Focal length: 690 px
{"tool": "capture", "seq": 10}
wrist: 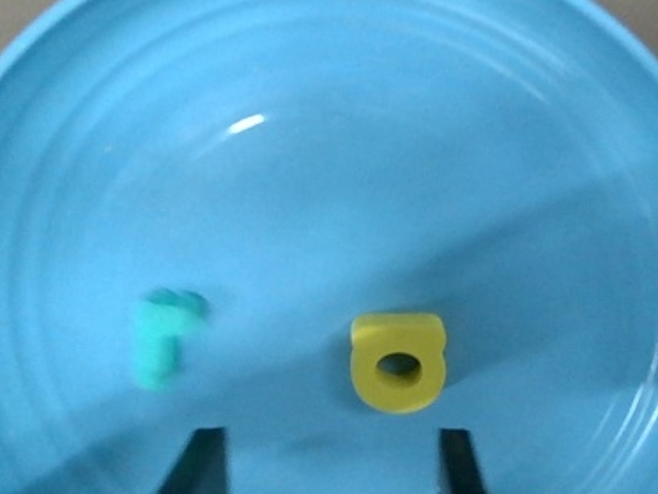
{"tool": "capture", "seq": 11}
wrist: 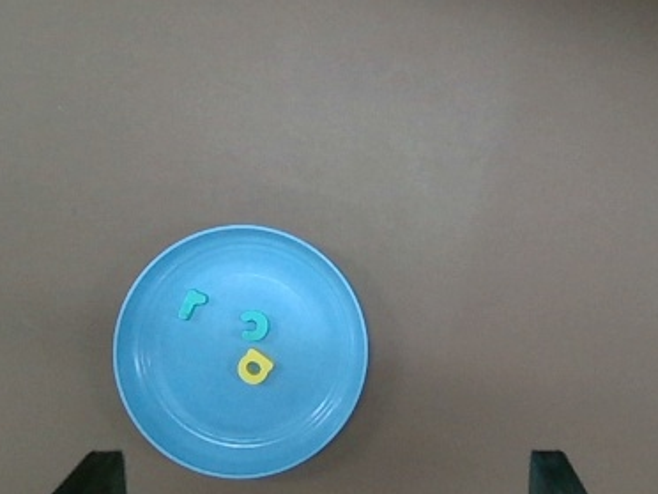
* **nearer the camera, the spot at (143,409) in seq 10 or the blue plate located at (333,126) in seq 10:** the blue plate located at (333,126) in seq 10
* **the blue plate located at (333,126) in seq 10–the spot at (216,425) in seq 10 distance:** 3.5in
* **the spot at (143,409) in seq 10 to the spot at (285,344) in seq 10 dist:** 1.7in
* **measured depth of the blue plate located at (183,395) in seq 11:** 22.5in
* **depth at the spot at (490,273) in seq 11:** 22.3in
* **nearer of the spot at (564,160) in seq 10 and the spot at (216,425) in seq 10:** the spot at (564,160) in seq 10
